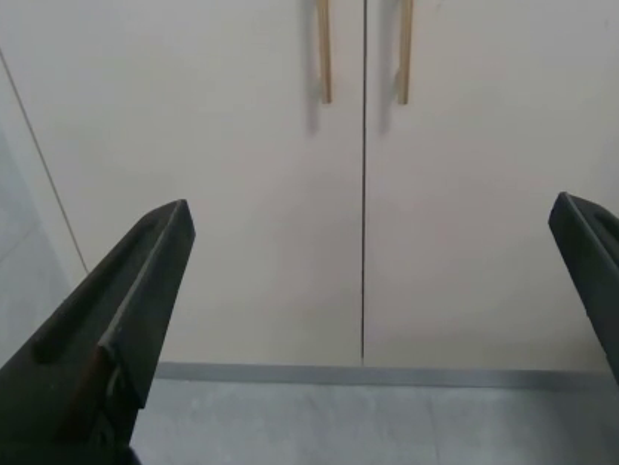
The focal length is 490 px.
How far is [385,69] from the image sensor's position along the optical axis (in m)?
0.506

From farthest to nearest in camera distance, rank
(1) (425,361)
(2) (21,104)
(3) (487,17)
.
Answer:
1. (1) (425,361)
2. (2) (21,104)
3. (3) (487,17)

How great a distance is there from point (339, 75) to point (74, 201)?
1.286ft

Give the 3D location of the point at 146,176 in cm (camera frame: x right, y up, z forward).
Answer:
(-20.5, 7.2, 61.9)

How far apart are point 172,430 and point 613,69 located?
861 millimetres

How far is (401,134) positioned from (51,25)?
395mm

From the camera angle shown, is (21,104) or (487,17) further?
(21,104)

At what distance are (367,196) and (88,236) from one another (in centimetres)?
39.5

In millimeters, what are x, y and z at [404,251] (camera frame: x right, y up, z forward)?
(130, -26, 647)

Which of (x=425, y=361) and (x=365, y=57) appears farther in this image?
(x=425, y=361)

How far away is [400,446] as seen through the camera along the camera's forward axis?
80.9cm

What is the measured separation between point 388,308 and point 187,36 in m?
0.450

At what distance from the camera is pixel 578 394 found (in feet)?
2.764

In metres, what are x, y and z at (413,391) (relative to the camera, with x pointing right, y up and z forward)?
(0.195, -0.297, 0.883)

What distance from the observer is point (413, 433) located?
0.824m

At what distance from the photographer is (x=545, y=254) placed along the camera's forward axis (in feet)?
2.053

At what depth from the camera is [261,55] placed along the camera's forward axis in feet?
1.684

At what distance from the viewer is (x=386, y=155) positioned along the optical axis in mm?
565

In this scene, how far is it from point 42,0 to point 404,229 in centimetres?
47.9

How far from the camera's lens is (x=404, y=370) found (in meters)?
0.852

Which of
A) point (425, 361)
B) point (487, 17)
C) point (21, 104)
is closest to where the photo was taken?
point (487, 17)

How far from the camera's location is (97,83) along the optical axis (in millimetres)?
554

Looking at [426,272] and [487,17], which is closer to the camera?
[487,17]
